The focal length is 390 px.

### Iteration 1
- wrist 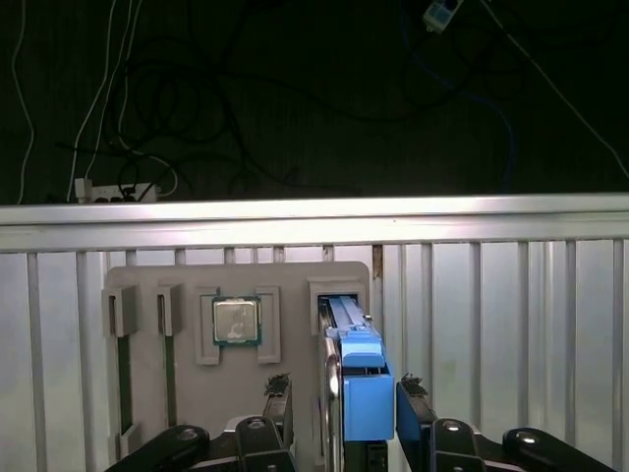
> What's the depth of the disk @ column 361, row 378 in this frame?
6 inches.

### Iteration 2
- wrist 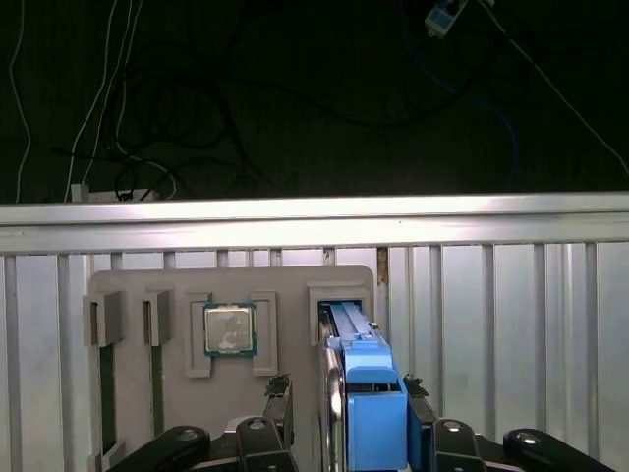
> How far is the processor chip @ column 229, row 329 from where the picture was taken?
11 inches.
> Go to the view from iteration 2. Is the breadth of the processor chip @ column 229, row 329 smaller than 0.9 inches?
No.
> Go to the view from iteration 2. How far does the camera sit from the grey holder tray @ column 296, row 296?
11 inches.
